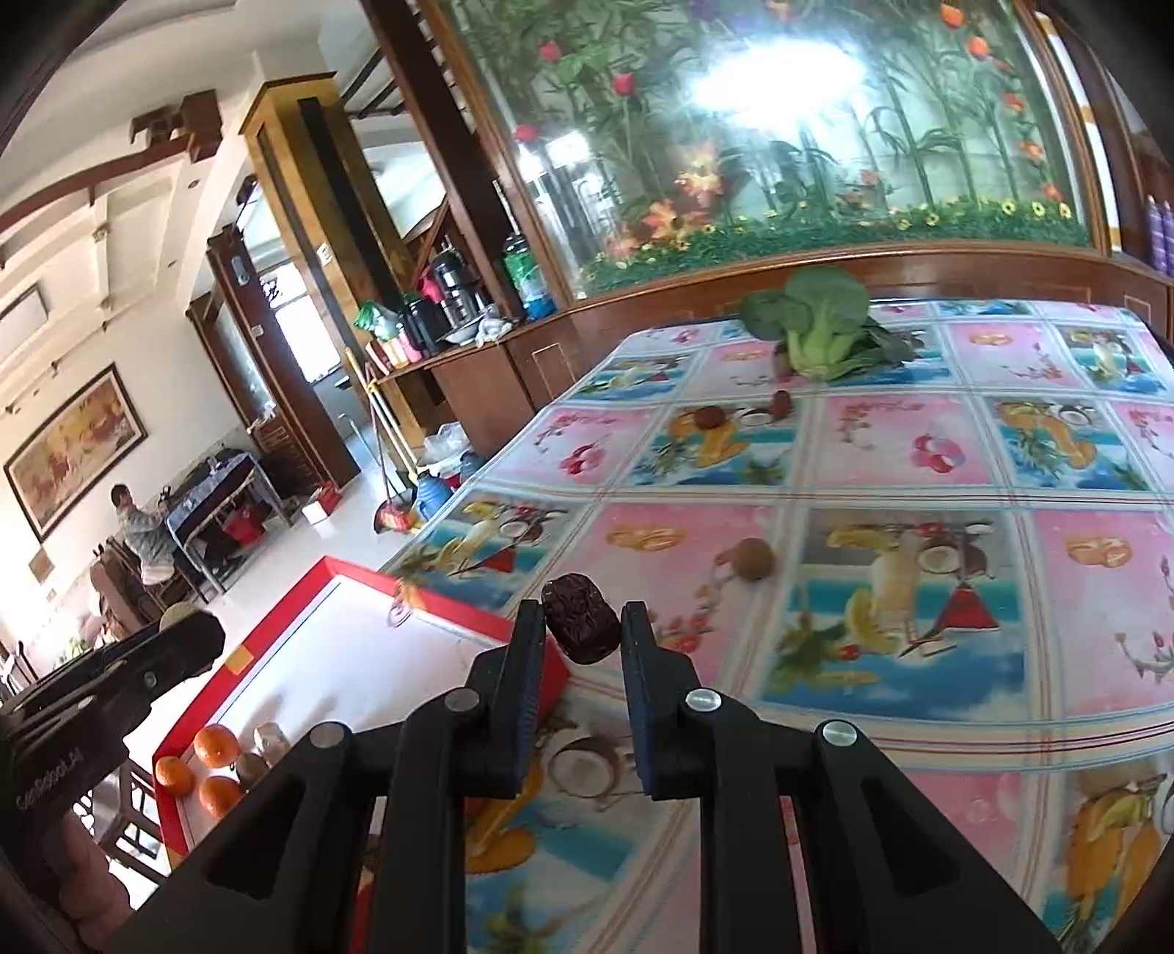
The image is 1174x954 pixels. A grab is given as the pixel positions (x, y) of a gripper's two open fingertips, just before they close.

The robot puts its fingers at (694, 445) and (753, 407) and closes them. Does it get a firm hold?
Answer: No

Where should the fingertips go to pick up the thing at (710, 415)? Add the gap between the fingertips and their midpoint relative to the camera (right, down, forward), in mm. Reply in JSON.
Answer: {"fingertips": [[679, 440], [735, 403]], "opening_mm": 69, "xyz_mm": [106, -63, 365]}

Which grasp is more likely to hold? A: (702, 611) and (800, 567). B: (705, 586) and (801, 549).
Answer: B

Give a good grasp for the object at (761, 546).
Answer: [[721, 555], [791, 578]]

